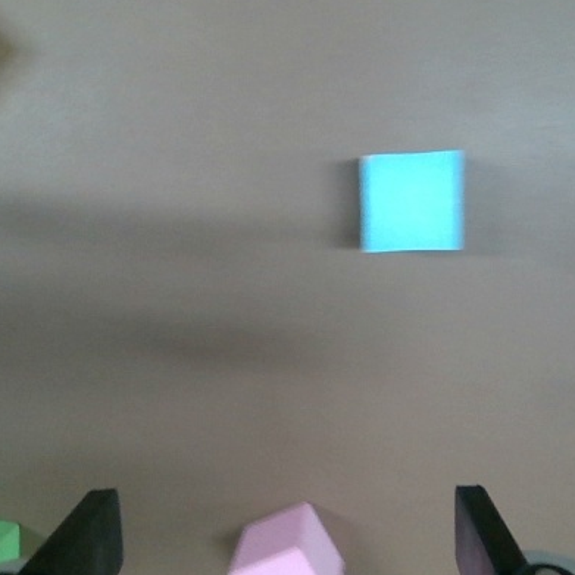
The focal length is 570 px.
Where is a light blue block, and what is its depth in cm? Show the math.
Pixel: (409, 190)
Edge pixels: (362, 202), (462, 200)
Apparent size = √((462 − 362)² + (202 − 200)²) = 100 px
Physical size ≈ 6.1 cm
Distance from the camera = focal length × physical size ÷ apparent size = 570 × 6.1 ÷ 100 = 34.8 cm
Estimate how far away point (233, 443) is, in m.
0.45
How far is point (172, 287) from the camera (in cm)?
43.2
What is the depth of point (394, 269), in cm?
41.8
